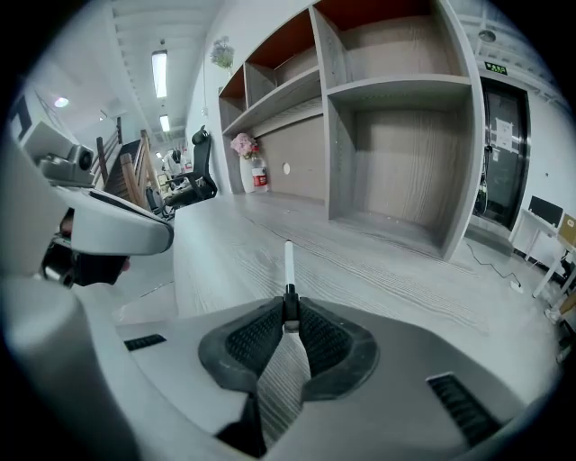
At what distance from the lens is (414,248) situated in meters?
0.189

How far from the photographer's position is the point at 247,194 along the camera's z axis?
2.246ft

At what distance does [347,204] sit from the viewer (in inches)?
13.92

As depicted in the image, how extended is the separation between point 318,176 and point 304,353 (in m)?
0.466

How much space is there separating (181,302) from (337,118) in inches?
16.52

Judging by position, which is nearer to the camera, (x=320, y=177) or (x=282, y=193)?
(x=320, y=177)

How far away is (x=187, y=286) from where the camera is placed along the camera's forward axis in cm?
16.0

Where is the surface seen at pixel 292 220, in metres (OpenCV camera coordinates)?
(0.003, -0.028, 0.329)

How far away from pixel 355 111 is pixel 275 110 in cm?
28.0

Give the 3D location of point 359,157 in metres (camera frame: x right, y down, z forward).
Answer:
(0.183, -0.198, 0.312)

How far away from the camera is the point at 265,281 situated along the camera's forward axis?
0.548 feet

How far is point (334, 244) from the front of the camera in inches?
8.94

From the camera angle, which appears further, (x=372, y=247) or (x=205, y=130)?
(x=205, y=130)

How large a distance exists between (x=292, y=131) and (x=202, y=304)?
563mm

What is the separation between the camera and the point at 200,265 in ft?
0.660

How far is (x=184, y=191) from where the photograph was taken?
1.106 metres

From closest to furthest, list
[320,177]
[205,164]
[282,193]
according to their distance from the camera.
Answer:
[320,177] → [282,193] → [205,164]
